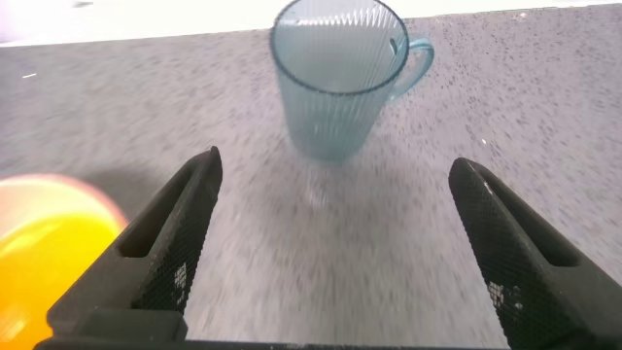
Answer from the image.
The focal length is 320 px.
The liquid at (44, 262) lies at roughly 22.0 cm from the camera.
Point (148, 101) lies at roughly 29.6 cm from the camera.
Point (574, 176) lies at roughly 27.5 cm from the camera.
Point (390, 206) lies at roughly 26.2 cm from the camera.
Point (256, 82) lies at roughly 30.6 cm from the camera.
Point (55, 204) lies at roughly 20.3 cm from the camera.
